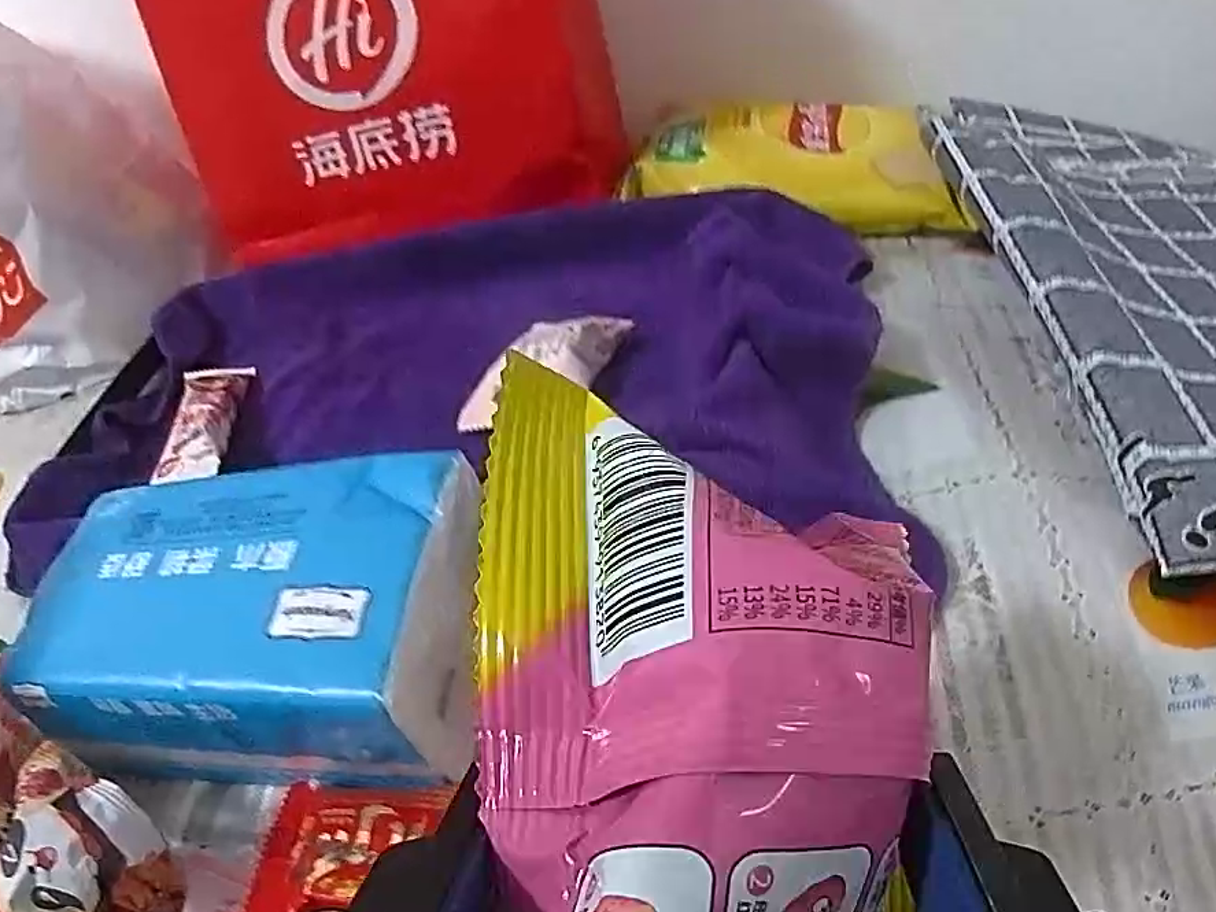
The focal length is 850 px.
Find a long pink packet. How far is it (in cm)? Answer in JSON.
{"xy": [701, 689], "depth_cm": 9.2}
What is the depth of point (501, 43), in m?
0.329
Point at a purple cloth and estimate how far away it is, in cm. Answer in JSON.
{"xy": [747, 354], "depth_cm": 28.1}
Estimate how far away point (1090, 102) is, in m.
0.454
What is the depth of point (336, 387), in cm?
36.4
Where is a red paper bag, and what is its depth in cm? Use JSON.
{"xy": [366, 2], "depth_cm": 31.0}
